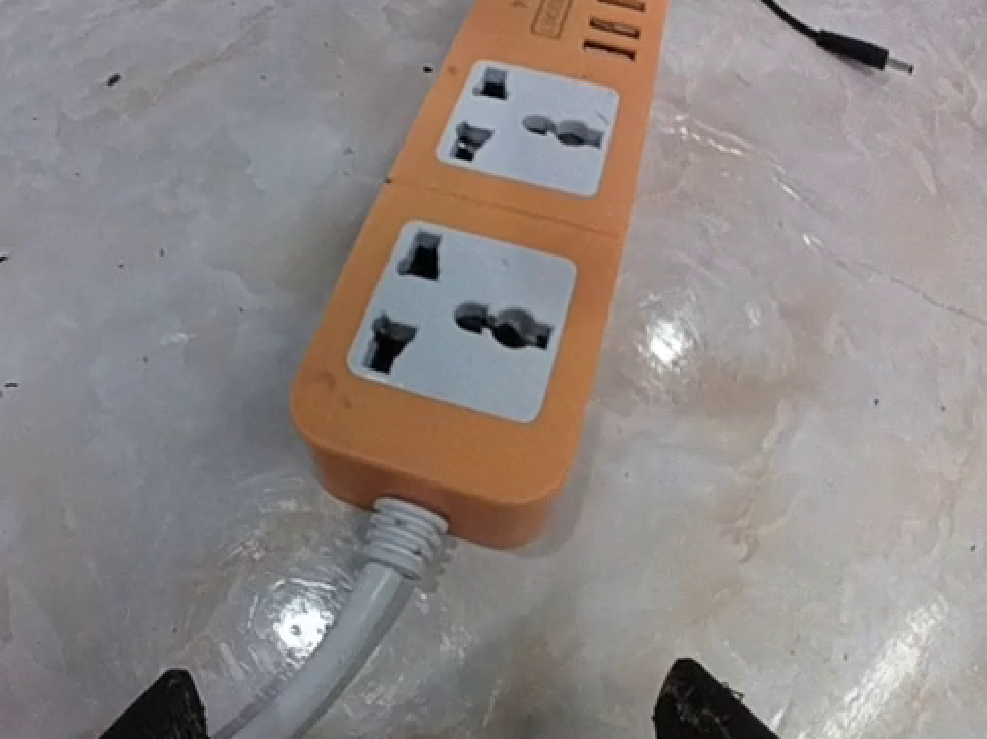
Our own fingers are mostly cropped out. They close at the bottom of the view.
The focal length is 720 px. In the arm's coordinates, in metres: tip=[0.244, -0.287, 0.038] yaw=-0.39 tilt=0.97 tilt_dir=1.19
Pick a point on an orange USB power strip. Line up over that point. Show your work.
Orange USB power strip: pixel (448, 371)
Spot straight below the gripper: (431, 707)
Error right in the picture ≈ 0.004 m
Error up in the picture ≈ 0.054 m
Picture right, in the arm's axes = (cos(yaw), sin(yaw)) = (cos(-0.39), sin(-0.39)) = (0.925, -0.380)
Picture up, in the arm's axes = (-sin(yaw), cos(yaw)) = (0.380, 0.925)
Move = error right × picture right + error up × picture up = 0.004 × (0.925, -0.380) + 0.054 × (0.380, 0.925) = (0.024, 0.048) m
Target = tip + move = (0.244, -0.287) + (0.024, 0.048) = (0.268, -0.239) m
Distance to move = √(0.024² + 0.048²) = 0.054 m
Lined up before moving (within 0.02 m)? 0.054 ≥ 0.02, so no
